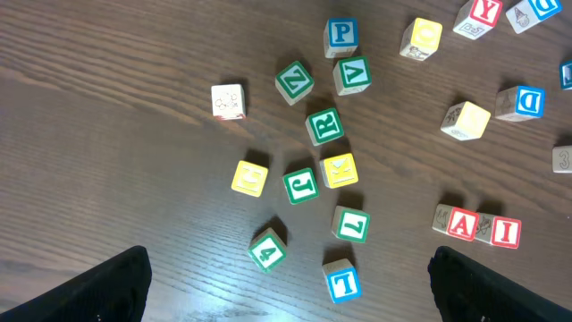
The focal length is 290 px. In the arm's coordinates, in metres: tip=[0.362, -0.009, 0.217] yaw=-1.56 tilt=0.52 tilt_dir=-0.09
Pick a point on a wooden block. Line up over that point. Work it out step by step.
Wooden block: at (352, 75)
Where the gripper would land: (274, 204)
Error right in the image ≈ 0.077 m
Error up in the image ≈ 0.133 m
Image right, in the arm's axes = (cos(yaw), sin(yaw)) = (cos(-1.56), sin(-1.56)) = (0.011, -1.000)
Image up, in the arm's axes = (-sin(yaw), cos(yaw)) = (1.000, 0.011)
Move = error right × image right + error up × image up = 0.077 × (0.011, -1.000) + 0.133 × (1.000, 0.011) = (0.134, -0.076) m
New position = tip + move = (0.362, -0.009) + (0.134, -0.076) = (0.496, -0.085) m
Length of the move = √(0.134² + (-0.076)²) = 0.154 m
Lined up already (within 0.02 m)? 0.154 ≥ 0.02, so no
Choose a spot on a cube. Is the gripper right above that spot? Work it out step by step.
Cube: at (422, 35)
Where the gripper would land: (274, 204)
Error right in the image ≈ 0.150 m
Error up in the image ≈ 0.177 m
Image right, in the arm's axes = (cos(yaw), sin(yaw)) = (cos(-1.56), sin(-1.56)) = (0.011, -1.000)
Image up, in the arm's axes = (-sin(yaw), cos(yaw)) = (1.000, 0.011)
Move = error right × image right + error up × image up = 0.150 × (0.011, -1.000) + 0.177 × (1.000, 0.011) = (0.179, -0.148) m
New position = tip + move = (0.362, -0.009) + (0.179, -0.148) = (0.541, -0.157) m
Length of the move = √(0.179² + (-0.148)²) = 0.232 m
Lined up (within 0.02 m)? 0.232 ≥ 0.02, so no
